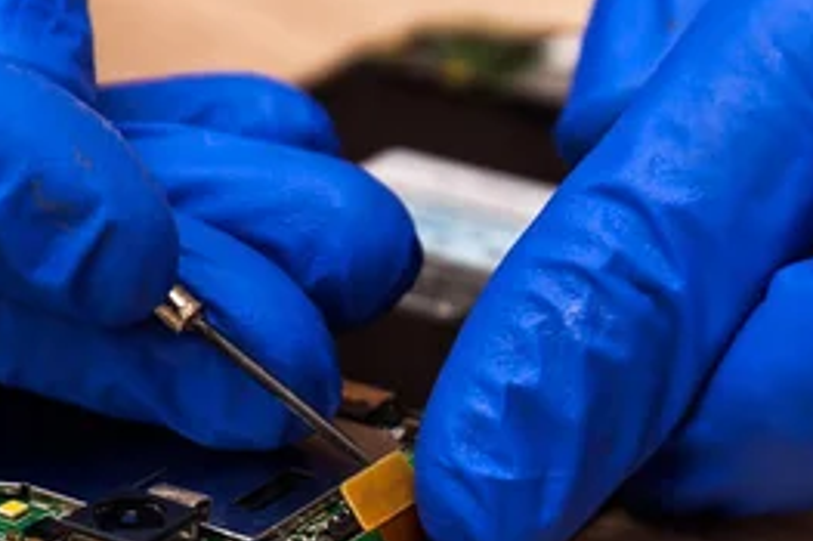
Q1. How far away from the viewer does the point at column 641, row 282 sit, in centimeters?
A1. 29.6 cm

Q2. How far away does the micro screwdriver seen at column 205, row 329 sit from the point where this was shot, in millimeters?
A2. 302 mm

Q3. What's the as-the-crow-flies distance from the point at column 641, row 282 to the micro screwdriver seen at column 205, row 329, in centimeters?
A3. 4.0 cm

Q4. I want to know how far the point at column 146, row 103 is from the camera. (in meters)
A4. 0.348 m

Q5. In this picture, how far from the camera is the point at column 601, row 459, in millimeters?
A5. 297 mm

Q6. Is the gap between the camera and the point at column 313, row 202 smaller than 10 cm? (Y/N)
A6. N

